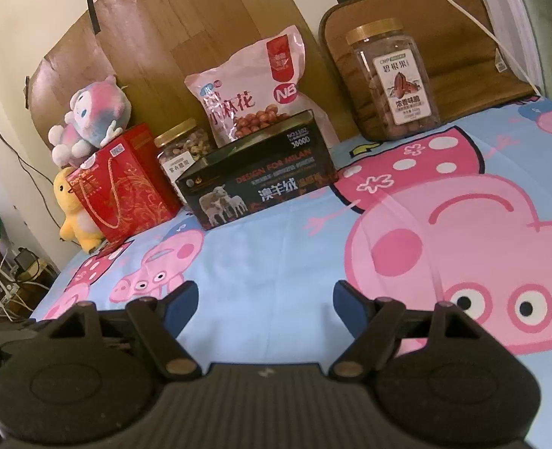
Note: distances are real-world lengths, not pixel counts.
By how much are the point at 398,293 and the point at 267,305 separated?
10.2 centimetres

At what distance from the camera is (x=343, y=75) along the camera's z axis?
18.30 inches

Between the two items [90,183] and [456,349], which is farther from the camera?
[90,183]

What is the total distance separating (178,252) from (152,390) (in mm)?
350

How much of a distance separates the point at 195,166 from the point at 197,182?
92 millimetres

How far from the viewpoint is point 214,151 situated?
0.47 metres

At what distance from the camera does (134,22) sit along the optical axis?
0.43 m

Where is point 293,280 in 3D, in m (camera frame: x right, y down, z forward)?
(0.014, 0.047, 0.232)

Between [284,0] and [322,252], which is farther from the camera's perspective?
[284,0]

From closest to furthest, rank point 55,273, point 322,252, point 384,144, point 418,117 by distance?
1. point 322,252
2. point 418,117
3. point 384,144
4. point 55,273

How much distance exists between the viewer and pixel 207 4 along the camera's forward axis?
41.1cm

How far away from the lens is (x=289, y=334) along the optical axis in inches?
7.44

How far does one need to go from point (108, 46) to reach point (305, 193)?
559 mm

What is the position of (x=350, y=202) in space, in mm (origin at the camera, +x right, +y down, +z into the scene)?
(78, -23, 290)

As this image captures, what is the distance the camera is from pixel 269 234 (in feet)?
1.02

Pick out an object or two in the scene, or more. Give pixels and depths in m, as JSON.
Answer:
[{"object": "pink snack bag", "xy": [253, 89], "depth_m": 0.450}, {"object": "red gift bag", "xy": [120, 191], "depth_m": 0.508}, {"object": "gold lid", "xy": [175, 132], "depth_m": 0.458}]

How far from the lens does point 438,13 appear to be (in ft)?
1.15

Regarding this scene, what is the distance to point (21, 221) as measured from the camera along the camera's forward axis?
2.030ft
